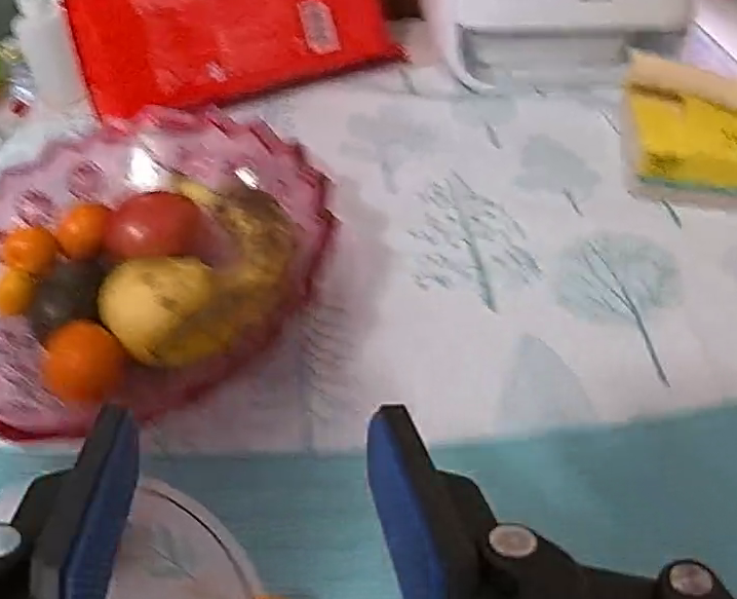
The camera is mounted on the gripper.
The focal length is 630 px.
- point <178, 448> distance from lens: 333 millimetres
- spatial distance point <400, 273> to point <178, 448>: 179 millimetres
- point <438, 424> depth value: 337 millimetres
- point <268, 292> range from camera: 316 millimetres
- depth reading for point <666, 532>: 284 millimetres
